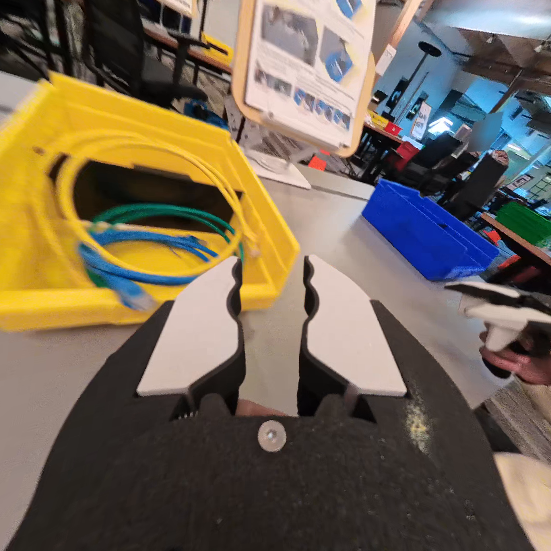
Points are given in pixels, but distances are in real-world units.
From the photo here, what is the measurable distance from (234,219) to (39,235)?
0.648ft

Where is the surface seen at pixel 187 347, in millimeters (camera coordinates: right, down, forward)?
(-28, 23, 73)

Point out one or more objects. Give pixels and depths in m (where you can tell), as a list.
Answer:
- yellow bin [36, 214]: 0.191 m
- blue bin [423, 232]: 0.526 m
- blue cord [119, 277]
- yellow cord [143, 268]
- printed instruction sheet [304, 68]: 0.473 m
- green cord [167, 210]

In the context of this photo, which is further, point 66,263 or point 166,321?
point 66,263

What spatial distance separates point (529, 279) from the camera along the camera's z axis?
2101 mm

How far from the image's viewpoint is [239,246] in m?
0.262

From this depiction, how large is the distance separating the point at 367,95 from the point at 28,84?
28.09 inches

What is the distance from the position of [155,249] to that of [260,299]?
14.6 cm

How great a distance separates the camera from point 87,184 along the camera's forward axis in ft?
0.763

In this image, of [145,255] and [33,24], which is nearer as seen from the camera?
[145,255]

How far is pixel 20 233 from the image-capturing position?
168 millimetres

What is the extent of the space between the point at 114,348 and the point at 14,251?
3.78 inches

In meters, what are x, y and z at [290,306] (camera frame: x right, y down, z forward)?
(0.020, 0.041, 0.303)

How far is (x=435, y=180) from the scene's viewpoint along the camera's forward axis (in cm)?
332.2

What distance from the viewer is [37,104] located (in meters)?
0.206

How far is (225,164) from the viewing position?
36.6 cm

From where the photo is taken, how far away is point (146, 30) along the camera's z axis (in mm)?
1514

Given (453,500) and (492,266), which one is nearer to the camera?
(453,500)
